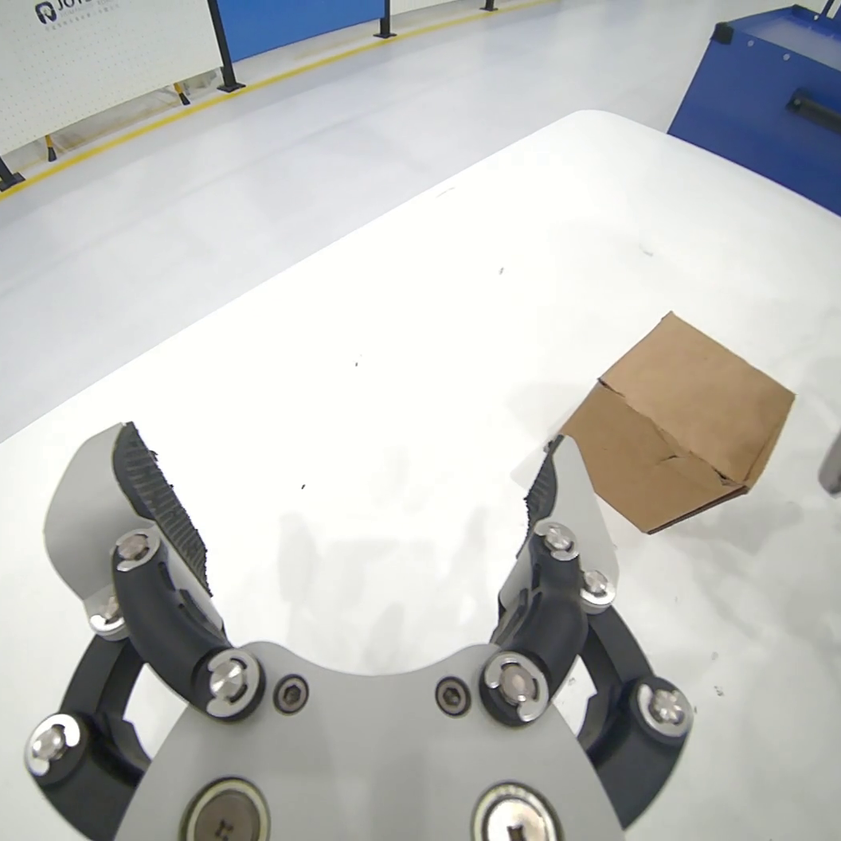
the carton at (679, 431) width (real): 8.4 cm.
